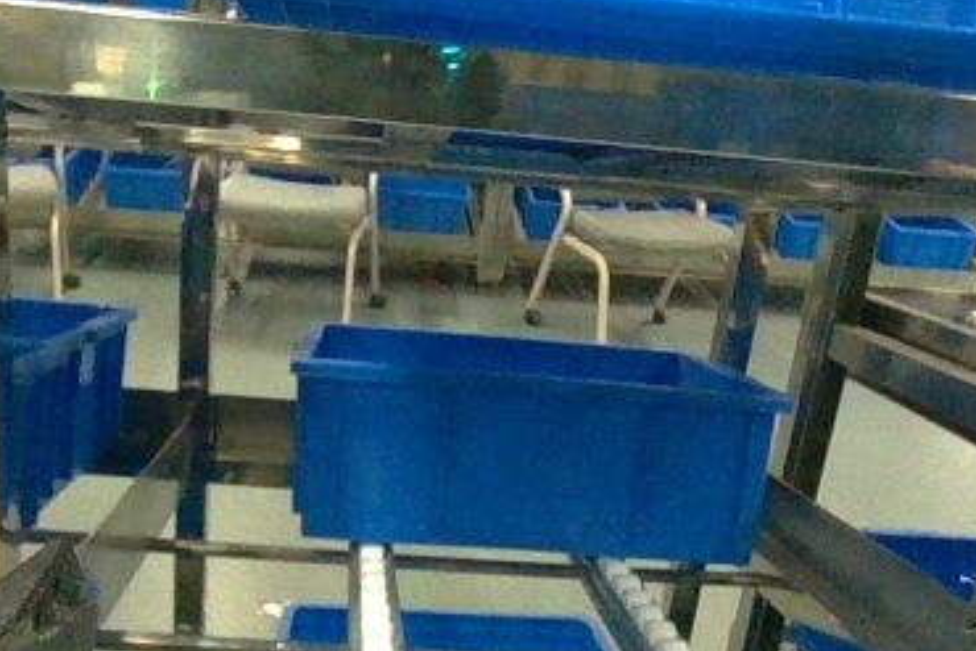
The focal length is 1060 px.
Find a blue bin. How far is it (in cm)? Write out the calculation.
Pixel: (462, 438)
Endpoints: (297, 429), (766, 458)
Span in the image = √((766 − 297)² + (458 − 429)²) = 470 px
Physical span ≈ 44.7 cm
Distance from the camera = focal length × physical span ÷ span in the image = 1060 × 44.7 ÷ 470 = 100.8 cm
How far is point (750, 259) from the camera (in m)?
1.271
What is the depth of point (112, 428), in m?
1.204
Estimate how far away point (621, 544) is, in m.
1.024
